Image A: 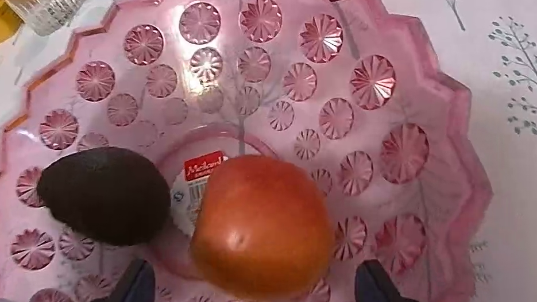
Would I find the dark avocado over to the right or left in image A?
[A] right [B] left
[B] left
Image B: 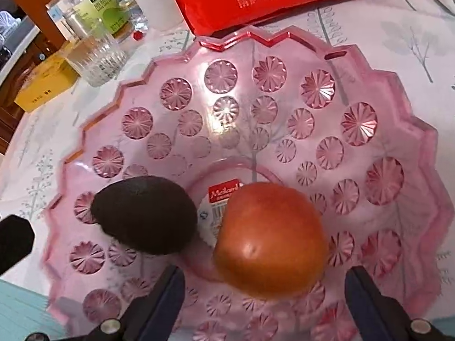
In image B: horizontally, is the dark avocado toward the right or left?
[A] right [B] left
[B] left
